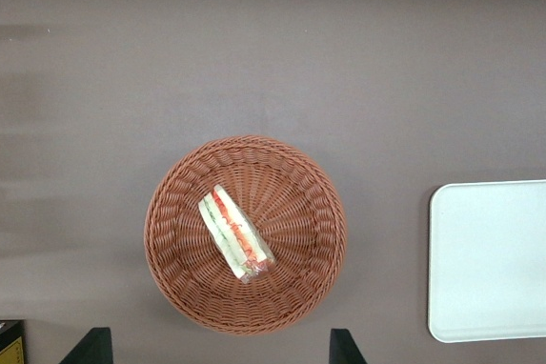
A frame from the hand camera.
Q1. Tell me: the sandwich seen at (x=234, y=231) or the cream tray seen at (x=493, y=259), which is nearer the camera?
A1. the sandwich

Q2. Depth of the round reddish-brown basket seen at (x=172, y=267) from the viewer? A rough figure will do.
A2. 57 cm

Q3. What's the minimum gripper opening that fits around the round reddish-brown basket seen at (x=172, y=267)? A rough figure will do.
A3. 29 cm

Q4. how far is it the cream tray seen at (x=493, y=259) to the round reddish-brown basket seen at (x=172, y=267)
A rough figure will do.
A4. 52 cm

